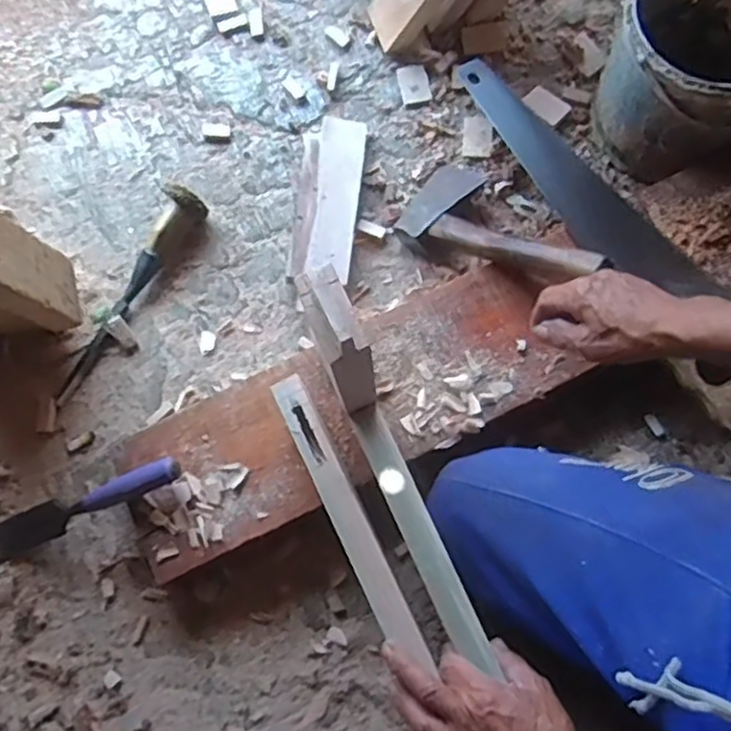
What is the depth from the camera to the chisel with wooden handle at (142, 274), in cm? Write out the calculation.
Opposite edges: (178, 185), (64, 405)
Actual size across the line of sight ≈ 28.1 cm
Size in the image = √((178 - 64)² + (405 - 185)²) = 248 px
Focal length ≈ 710 px
Depth = focal length × actual size / size in the image = 710 × 28.1 / 248 = 80.4 cm
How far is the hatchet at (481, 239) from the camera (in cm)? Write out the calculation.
Opposite edges: (406, 205), (609, 260)
Actual size across the line of sight ≈ 22.8 cm
Size in the image = √((609 - 406)² + (260 - 205)²) = 210 px
Depth = focal length × actual size / size in the image = 710 × 22.8 / 210 = 77.1 cm
